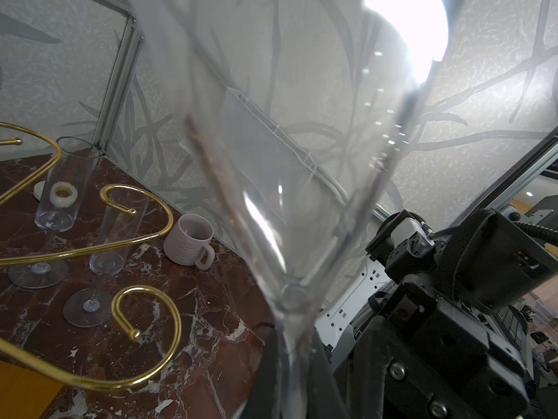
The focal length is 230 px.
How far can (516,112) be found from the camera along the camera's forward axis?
54.2cm

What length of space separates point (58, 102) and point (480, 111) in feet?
3.485

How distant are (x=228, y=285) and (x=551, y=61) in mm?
936

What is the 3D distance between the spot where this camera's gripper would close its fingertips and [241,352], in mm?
517

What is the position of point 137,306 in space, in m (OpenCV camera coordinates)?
(-0.279, 0.180, 0.489)

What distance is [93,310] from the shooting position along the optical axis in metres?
0.441

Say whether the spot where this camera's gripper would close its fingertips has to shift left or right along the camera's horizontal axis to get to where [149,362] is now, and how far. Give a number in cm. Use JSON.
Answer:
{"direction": "left", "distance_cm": 23.3}

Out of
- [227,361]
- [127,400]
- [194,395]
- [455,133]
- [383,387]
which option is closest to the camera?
[383,387]

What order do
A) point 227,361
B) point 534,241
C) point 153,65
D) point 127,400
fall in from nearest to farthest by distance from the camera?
point 534,241 → point 127,400 → point 227,361 → point 153,65

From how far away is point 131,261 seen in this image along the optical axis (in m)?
0.550

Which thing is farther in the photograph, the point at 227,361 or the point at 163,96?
the point at 163,96

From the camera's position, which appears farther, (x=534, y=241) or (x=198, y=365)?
(x=198, y=365)

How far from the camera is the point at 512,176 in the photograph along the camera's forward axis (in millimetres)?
574

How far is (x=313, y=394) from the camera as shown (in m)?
0.062

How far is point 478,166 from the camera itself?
60.0 cm

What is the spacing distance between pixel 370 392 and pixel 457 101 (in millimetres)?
704

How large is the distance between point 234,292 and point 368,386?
0.583m

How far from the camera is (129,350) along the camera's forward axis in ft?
1.411

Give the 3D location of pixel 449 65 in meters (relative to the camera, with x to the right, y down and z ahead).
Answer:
(0.418, -0.329, 0.543)

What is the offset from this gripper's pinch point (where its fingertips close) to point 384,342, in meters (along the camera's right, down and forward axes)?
(0.050, 0.016, 0.028)

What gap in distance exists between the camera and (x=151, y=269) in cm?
56.1

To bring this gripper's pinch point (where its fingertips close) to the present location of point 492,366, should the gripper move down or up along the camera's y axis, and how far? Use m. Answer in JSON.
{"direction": "down", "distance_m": 0.019}

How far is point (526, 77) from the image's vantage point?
20.28 inches

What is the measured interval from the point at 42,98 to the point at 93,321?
20.00 inches

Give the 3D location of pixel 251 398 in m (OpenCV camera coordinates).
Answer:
(-0.007, 0.045, 0.061)

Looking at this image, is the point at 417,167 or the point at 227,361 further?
the point at 417,167

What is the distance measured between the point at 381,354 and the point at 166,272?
22.22 inches
